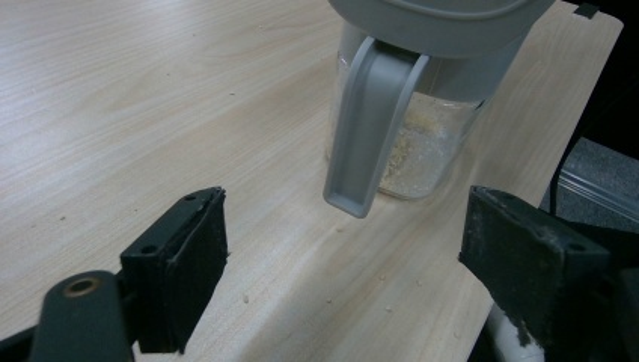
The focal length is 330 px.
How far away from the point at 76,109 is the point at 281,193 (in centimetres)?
14.9

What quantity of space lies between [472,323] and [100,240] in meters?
0.175

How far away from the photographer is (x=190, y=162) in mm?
190

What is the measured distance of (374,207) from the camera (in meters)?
0.181

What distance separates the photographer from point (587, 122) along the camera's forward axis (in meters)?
1.148

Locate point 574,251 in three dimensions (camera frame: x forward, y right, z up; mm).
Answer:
(61, 48, -13)

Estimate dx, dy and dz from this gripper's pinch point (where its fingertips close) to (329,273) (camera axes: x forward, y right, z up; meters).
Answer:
(0.039, -0.005, -0.036)

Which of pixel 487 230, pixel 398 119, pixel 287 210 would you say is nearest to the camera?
pixel 487 230

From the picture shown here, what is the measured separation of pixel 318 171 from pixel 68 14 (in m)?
0.283

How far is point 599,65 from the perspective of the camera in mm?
321

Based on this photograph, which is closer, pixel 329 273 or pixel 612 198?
pixel 329 273

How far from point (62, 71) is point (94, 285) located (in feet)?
0.803

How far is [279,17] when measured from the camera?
327 millimetres

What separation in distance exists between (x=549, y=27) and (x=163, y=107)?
16.77 inches

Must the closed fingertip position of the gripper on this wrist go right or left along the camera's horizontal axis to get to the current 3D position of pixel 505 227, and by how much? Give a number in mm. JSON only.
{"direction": "right", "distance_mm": 34}

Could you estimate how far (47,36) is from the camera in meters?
0.263

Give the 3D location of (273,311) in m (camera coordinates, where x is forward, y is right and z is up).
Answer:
(0.140, -0.020, -0.056)

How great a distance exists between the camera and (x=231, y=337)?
13.1cm

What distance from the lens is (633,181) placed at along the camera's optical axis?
1155 millimetres

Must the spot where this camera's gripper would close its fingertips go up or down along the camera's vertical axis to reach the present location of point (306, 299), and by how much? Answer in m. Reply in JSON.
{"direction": "down", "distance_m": 0.045}

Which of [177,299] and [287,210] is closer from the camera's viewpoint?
[177,299]

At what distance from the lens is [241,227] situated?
0.165 meters

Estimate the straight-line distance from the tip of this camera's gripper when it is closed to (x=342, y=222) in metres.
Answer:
0.061

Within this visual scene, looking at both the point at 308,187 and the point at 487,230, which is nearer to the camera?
the point at 487,230

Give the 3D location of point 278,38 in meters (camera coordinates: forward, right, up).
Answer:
(0.297, -0.038, 0.130)

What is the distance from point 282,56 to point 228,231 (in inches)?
6.84

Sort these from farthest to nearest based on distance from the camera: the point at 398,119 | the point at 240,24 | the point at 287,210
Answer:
the point at 240,24 > the point at 287,210 > the point at 398,119
